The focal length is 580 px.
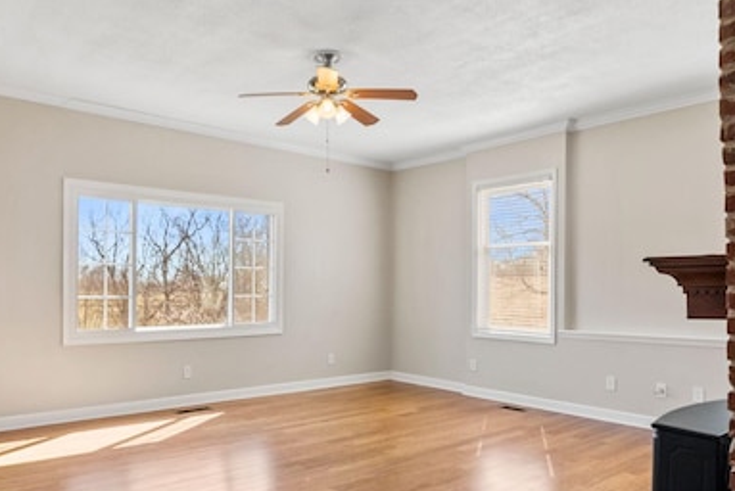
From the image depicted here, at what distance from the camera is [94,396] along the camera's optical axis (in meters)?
4.92

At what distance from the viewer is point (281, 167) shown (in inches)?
255

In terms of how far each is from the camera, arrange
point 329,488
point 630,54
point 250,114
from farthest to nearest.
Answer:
point 250,114 > point 630,54 > point 329,488

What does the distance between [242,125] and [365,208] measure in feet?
6.86

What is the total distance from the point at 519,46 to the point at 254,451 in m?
3.33

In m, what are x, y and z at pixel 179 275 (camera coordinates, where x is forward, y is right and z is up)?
(5.65, -1.88, -0.30)

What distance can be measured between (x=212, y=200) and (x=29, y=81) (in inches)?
76.2

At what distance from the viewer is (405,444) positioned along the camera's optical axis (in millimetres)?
4427

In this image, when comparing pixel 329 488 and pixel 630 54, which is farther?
pixel 630 54

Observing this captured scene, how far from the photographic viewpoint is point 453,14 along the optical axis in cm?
354

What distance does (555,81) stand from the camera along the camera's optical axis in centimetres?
474

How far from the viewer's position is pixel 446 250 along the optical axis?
691 centimetres

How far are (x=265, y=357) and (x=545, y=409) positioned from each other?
289 centimetres

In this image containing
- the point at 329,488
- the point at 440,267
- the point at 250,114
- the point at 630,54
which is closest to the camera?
the point at 329,488

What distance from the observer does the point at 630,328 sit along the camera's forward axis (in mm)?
5390

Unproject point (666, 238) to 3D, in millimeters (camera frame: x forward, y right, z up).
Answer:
(5220, 2504, 37)

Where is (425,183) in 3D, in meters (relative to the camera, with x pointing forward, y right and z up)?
(7.22, 0.67, 0.73)

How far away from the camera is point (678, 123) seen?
5.22 meters

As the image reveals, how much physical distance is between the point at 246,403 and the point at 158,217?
205 centimetres

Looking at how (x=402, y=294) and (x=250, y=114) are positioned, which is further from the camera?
(x=402, y=294)

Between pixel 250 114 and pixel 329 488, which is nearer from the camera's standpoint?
pixel 329 488

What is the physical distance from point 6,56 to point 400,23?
9.00 feet

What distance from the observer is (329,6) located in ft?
11.1
